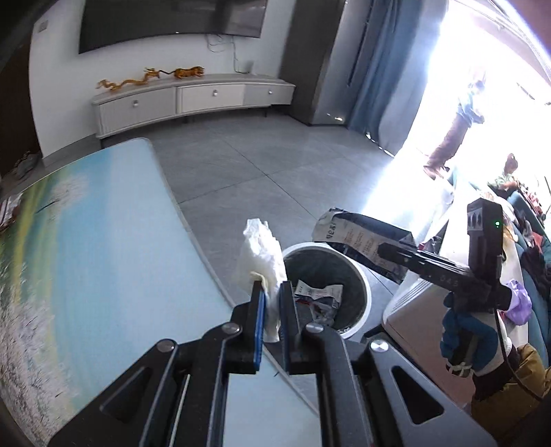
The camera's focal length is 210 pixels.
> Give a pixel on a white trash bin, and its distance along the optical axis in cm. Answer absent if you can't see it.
x=358, y=272, 47.7 cm
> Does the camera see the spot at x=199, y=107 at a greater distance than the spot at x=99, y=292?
yes
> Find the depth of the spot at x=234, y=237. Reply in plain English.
The estimated depth of the spot at x=234, y=237 from the camera is 81.3 cm.
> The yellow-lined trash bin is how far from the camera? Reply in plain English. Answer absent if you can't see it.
absent
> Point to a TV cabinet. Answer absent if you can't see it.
x=193, y=100
